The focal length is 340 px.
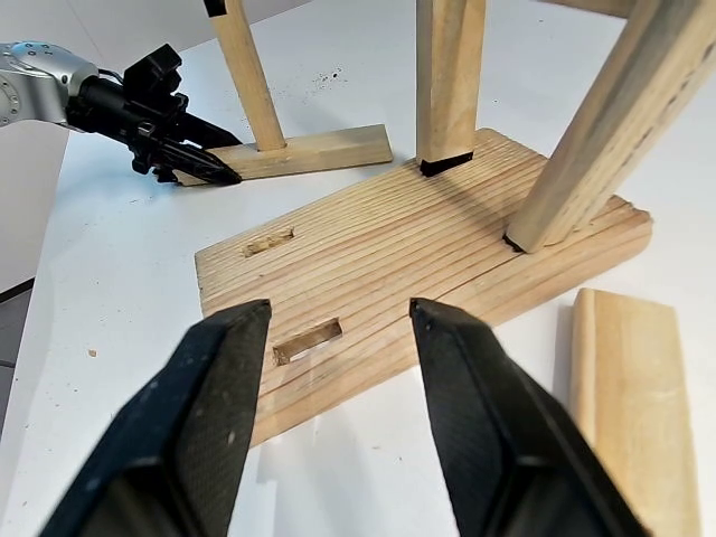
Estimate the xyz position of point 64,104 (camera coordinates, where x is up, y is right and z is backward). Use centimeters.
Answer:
(15.8, -24.6, -28.8)

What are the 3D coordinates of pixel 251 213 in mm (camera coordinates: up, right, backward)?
(64, -85, -289)

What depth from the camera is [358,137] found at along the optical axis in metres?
0.297

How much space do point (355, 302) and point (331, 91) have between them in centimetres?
35.0

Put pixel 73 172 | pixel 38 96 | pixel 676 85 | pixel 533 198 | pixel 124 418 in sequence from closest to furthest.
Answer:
pixel 124 418 → pixel 676 85 → pixel 533 198 → pixel 38 96 → pixel 73 172

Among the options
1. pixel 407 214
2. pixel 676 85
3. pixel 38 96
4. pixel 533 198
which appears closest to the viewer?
pixel 676 85

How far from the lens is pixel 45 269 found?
11.93 inches

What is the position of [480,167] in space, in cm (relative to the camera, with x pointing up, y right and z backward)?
(7.8, 8.4, -22.0)

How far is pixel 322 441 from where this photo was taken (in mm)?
156

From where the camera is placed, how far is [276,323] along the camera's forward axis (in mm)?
175

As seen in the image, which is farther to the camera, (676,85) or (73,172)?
(73,172)

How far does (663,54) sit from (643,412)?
0.116 m

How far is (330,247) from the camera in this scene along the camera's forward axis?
7.95 inches

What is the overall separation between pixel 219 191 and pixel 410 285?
0.765 feet

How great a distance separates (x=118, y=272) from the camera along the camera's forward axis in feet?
0.902

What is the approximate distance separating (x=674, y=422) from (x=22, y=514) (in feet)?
0.958

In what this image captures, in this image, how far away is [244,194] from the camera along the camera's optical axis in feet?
1.021

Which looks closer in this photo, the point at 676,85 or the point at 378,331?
the point at 676,85

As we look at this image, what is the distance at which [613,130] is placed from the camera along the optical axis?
4.48 inches

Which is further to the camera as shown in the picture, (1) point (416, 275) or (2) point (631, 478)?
(1) point (416, 275)

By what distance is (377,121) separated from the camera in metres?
0.346

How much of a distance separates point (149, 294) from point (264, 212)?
0.355 ft

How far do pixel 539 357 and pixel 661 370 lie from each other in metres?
0.045
